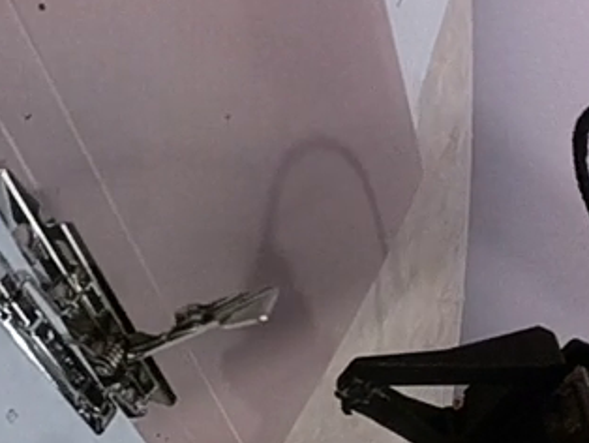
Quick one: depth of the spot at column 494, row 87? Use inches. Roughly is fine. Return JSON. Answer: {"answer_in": 25}
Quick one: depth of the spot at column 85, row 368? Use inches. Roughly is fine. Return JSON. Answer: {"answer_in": 7}
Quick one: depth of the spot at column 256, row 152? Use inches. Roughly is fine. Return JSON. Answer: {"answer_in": 10}
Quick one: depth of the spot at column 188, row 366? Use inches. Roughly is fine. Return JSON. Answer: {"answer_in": 9}
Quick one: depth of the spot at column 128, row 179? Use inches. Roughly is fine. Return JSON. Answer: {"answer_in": 8}
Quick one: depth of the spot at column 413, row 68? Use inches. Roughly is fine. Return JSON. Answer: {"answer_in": 17}
